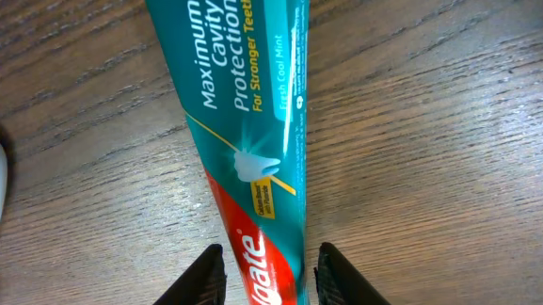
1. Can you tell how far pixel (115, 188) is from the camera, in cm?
9.3 centimetres.
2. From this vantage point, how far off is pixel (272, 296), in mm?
Maybe 87 millimetres.
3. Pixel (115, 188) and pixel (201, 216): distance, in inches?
I get 1.1 inches.
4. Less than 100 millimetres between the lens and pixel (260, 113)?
yes
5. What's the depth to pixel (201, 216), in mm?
About 100 millimetres.
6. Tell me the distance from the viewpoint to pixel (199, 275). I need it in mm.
Maybe 72 millimetres.
